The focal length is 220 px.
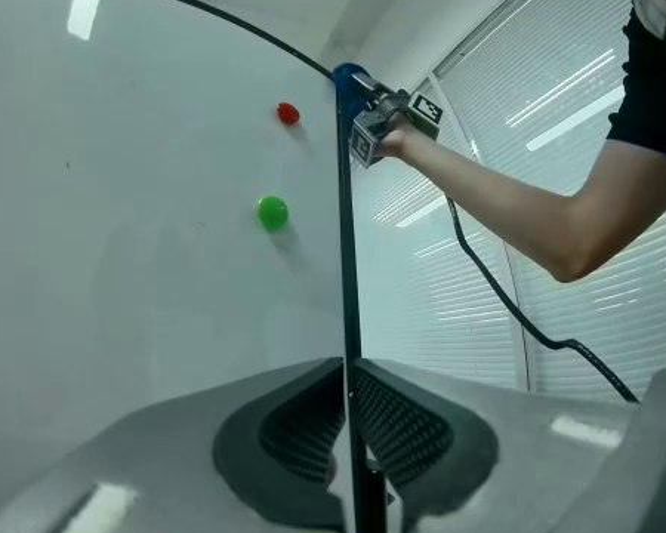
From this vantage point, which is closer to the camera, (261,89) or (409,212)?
(261,89)

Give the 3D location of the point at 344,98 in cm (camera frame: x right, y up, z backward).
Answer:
(1.5, 28.1, -31.4)

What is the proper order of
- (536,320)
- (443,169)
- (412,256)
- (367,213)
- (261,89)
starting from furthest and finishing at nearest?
(367,213), (412,256), (536,320), (443,169), (261,89)

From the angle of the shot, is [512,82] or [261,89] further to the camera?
[512,82]

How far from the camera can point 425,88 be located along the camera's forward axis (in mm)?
859

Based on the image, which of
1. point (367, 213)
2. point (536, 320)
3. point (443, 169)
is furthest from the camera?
point (367, 213)

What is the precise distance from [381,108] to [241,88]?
0.21 m

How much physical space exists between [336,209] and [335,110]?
0.18m

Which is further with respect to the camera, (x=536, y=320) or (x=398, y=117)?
(x=536, y=320)

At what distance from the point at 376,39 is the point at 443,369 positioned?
2.21 m

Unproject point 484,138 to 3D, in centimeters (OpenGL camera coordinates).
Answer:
(54.4, 45.6, -62.3)

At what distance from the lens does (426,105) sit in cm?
28.4

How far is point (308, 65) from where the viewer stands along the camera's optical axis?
27.8cm

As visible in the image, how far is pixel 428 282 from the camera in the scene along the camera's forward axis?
0.83m

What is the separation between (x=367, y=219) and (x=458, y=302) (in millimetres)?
674

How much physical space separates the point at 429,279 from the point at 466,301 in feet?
0.59

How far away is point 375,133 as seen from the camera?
0.30 m

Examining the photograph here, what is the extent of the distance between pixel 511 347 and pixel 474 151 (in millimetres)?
679

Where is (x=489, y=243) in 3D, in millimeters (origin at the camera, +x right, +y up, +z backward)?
(499, 66, -617)

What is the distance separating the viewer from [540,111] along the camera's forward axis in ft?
1.43

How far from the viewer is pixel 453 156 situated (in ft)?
0.89

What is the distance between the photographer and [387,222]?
107.4 cm

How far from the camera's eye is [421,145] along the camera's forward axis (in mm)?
288
